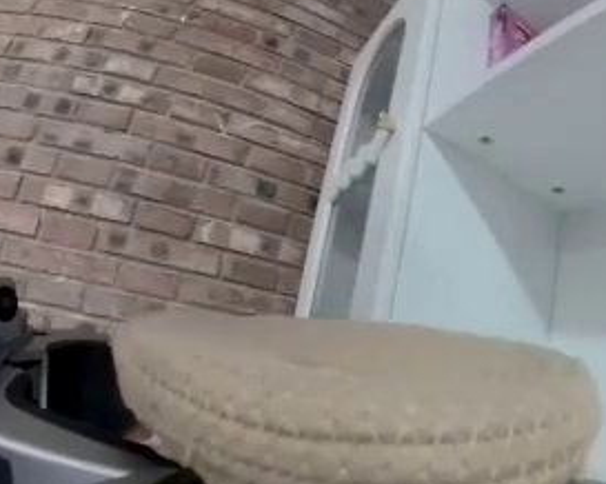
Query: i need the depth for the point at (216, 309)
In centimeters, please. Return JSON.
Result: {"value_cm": 64.8}
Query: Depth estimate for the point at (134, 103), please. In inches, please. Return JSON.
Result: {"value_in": 26.4}
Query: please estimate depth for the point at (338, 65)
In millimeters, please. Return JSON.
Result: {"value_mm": 806}
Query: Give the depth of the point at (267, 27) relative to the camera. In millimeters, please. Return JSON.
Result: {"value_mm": 771}
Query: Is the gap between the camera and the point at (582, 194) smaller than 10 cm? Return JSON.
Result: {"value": false}
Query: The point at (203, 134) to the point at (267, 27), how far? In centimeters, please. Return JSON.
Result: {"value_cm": 31.2}
